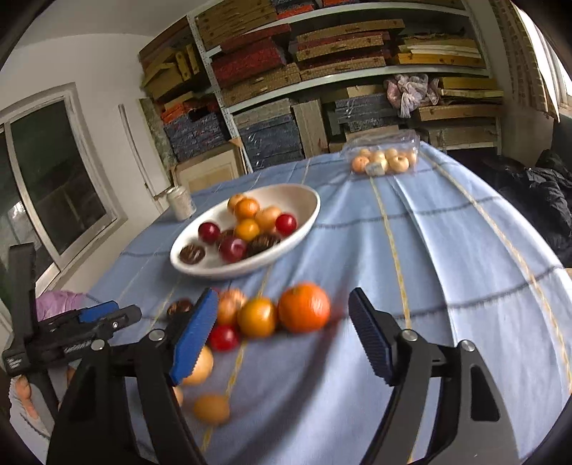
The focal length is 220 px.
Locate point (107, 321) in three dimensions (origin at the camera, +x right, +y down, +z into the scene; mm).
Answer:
(-160, 78, 141)

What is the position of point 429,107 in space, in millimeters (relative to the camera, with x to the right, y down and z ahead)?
(809, -705, 854)

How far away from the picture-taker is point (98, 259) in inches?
38.57

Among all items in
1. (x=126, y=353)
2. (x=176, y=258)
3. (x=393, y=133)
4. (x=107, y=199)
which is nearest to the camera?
(x=126, y=353)

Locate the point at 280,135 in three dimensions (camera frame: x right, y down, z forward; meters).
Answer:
(-0.017, -0.650, 1.331)

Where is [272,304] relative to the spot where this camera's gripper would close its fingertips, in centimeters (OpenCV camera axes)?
(-1.1, 2.6, 6.2)

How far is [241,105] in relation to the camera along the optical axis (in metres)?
1.233

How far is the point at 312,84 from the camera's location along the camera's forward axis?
1067 millimetres

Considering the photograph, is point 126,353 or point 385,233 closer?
point 126,353

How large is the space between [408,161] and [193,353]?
0.475m

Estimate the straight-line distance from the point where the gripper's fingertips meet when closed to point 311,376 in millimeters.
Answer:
78

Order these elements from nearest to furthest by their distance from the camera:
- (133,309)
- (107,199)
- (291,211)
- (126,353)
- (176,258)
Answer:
(126,353), (133,309), (176,258), (291,211), (107,199)

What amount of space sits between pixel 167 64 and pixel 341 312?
1.890 meters

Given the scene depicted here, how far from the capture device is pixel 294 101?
49.00 inches

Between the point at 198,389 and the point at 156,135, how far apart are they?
1.834 m

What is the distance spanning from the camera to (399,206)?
299mm

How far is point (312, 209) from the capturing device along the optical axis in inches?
12.60

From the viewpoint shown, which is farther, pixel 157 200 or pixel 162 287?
pixel 157 200

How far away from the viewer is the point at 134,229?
128.3 cm

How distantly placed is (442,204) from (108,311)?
0.486 meters

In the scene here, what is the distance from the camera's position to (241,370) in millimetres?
168

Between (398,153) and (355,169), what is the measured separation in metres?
0.105

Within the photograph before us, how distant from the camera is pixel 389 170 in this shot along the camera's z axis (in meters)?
0.401

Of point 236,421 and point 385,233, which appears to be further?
point 385,233

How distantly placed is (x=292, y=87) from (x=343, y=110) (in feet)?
1.088

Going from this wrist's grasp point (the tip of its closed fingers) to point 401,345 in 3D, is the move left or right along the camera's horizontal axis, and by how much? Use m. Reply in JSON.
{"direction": "right", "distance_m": 0.044}

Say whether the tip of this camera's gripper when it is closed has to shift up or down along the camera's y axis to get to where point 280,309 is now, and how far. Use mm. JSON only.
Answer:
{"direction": "down", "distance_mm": 27}
